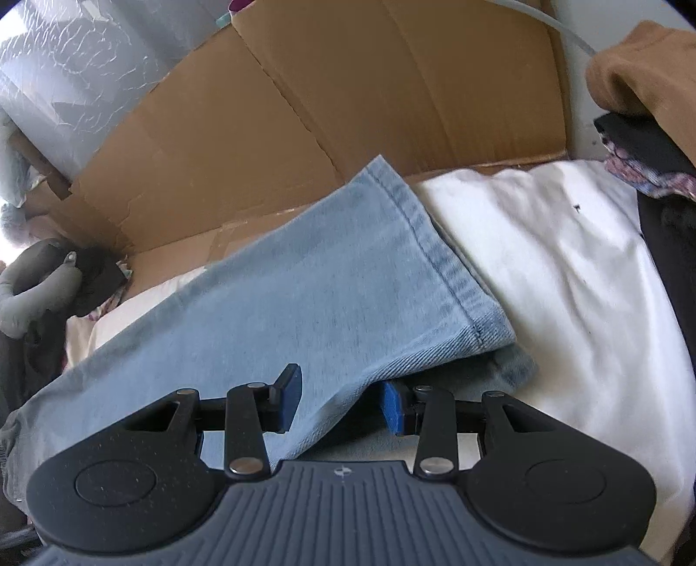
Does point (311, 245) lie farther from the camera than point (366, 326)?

yes

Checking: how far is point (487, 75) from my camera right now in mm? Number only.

181

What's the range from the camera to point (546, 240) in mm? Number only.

166

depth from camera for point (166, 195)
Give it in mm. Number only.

408

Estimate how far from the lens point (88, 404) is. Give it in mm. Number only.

328

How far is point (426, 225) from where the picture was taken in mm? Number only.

211

